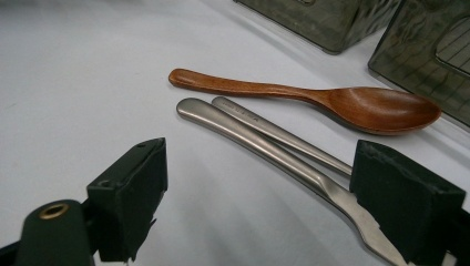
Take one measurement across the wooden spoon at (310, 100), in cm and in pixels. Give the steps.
Actual size: about 17.9 cm
Edge pixels: (168, 79), (434, 119)
Size in the image = sqrt((434 - 168)^2 + (119 - 79)^2) = 269 px
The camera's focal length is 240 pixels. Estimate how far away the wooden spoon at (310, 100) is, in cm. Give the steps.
Distance from the camera = focal length * actual size / size in the image = 240 * 17.9 / 269 = 16.0 cm
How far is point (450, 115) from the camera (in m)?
0.165
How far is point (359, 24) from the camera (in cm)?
20.0
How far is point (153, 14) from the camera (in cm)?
25.6
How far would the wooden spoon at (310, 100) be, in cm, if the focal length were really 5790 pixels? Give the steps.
Distance from the camera = focal length * actual size / size in the image = 5790 * 17.9 / 269 = 385.3 cm
